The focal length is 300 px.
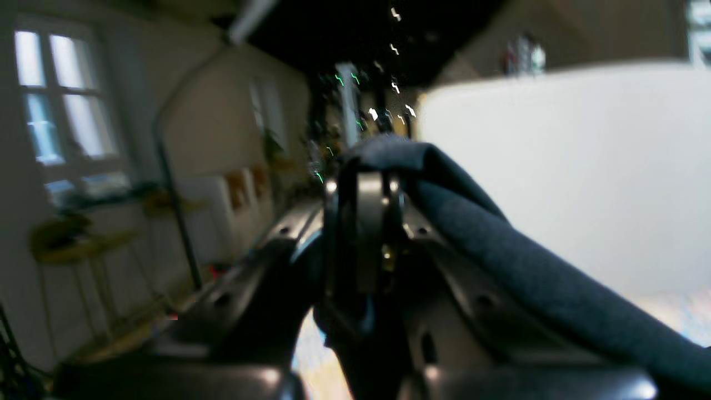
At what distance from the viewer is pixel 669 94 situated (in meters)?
0.525

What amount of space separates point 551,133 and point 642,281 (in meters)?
0.362

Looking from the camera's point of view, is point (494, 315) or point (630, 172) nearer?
point (494, 315)

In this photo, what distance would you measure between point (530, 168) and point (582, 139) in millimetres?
103

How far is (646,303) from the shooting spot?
601 millimetres

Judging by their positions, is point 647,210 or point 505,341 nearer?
point 505,341

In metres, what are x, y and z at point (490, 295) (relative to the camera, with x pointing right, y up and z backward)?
(0.027, -0.020, -0.064)

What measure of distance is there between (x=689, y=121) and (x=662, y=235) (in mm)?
214

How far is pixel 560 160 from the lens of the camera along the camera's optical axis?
569 mm

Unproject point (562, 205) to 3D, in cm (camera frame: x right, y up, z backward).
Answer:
(39.3, -0.5, -58.8)

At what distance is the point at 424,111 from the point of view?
22.65 inches

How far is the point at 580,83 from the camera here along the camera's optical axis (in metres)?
0.537

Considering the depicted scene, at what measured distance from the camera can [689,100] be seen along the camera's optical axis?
20.57 inches

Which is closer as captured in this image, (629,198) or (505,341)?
(505,341)

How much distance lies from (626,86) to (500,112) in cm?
21.8

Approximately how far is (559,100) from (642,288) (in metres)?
0.422

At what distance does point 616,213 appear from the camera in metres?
0.578

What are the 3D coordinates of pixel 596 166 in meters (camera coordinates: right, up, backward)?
(0.441, 0.068, -0.564)

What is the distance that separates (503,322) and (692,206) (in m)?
0.777

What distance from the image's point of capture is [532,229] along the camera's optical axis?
1.988ft

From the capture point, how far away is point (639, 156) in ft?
1.807
